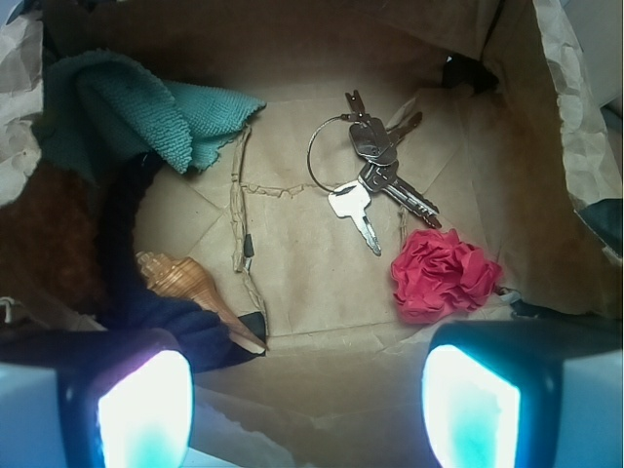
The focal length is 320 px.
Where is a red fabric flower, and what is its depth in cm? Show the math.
Location: (443, 275)
Endpoints: (397, 285), (485, 258)
Span in the image = √((485 - 397)² + (285 - 258)²) = 92 px
True span ≈ 4.7 cm
Distance from the camera = focal length × true span / span in the image = 320 × 4.7 / 92 = 16.3 cm
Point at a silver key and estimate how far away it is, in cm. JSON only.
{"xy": [349, 199], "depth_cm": 20.8}
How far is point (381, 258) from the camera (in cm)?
20.3
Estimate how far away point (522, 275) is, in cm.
18.4
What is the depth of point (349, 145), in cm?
21.4
